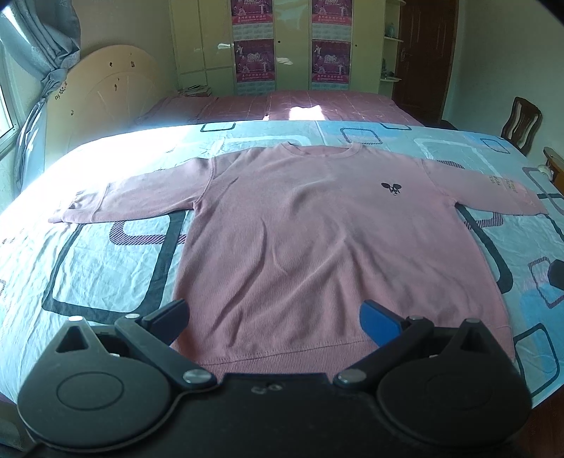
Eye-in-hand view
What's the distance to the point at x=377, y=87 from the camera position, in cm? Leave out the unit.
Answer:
233.6
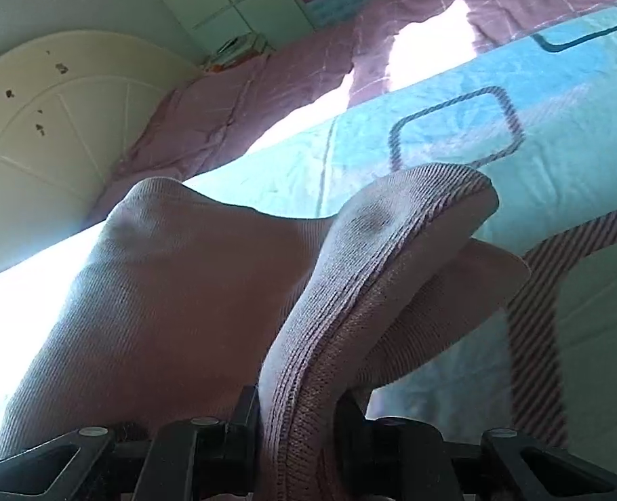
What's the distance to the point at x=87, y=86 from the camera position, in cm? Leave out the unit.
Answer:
170.3
